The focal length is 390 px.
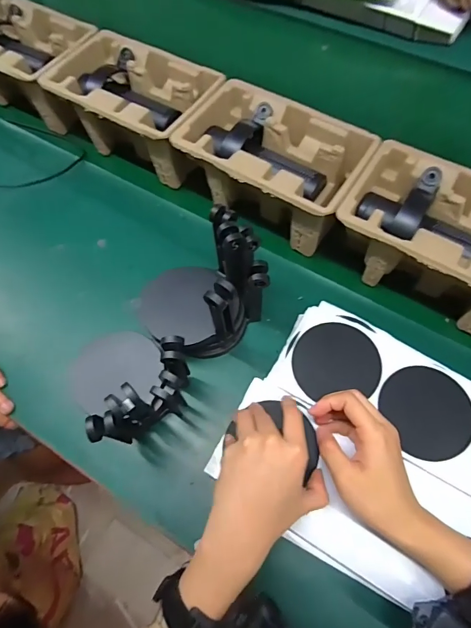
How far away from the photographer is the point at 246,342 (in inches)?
18.88

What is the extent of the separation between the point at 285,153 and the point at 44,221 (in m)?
0.36

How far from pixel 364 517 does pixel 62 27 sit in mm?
771

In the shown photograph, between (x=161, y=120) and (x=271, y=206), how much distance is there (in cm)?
18.8

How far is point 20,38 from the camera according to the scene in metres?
0.63

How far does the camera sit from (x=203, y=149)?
48.2 centimetres

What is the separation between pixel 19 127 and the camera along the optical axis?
64.8 centimetres

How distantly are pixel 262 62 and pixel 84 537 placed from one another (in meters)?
1.29

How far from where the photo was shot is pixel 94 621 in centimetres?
96.3

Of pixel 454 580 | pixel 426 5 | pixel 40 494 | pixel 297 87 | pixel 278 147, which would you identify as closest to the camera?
pixel 454 580

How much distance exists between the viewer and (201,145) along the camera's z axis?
0.48m

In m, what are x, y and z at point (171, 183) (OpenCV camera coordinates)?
(-0.095, -0.193, 0.582)

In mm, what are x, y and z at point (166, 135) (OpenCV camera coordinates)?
(-87, -224, 491)

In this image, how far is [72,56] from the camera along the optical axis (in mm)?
562

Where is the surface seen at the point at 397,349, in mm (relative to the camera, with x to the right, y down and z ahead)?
(182, 40, 440)

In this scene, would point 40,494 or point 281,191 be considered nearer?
point 281,191

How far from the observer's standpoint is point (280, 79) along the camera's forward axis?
959 millimetres

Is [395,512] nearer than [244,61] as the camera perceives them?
Yes

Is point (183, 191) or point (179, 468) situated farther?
point (183, 191)

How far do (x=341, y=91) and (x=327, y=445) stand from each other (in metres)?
0.89

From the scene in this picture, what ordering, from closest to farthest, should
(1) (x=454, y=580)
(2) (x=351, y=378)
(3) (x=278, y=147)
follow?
(1) (x=454, y=580) → (2) (x=351, y=378) → (3) (x=278, y=147)

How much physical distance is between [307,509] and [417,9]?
2.730 ft

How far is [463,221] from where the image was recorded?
467 millimetres
